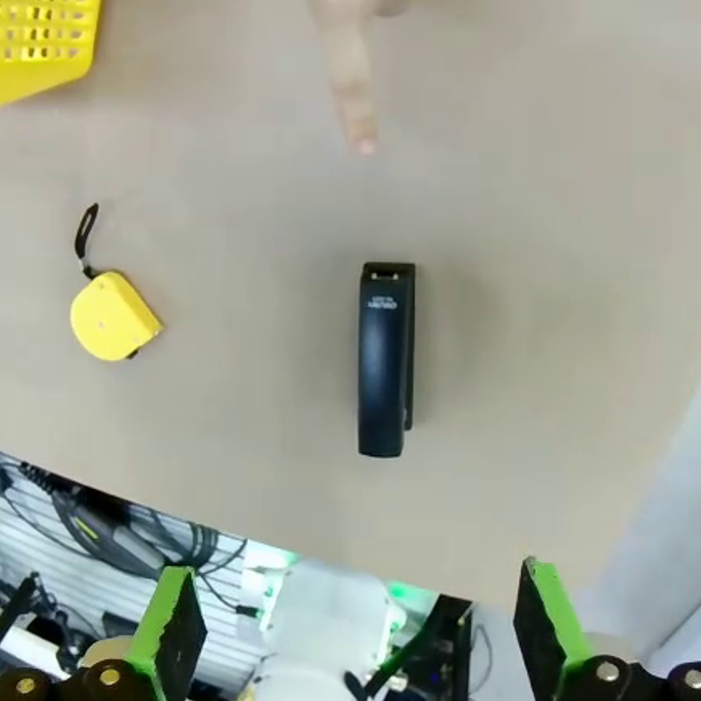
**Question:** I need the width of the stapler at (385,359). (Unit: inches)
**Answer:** 1.3 inches.

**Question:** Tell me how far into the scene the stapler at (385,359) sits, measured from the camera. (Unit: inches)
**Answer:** 13.5 inches.

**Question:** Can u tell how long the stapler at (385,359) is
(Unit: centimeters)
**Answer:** 11.9 centimeters.

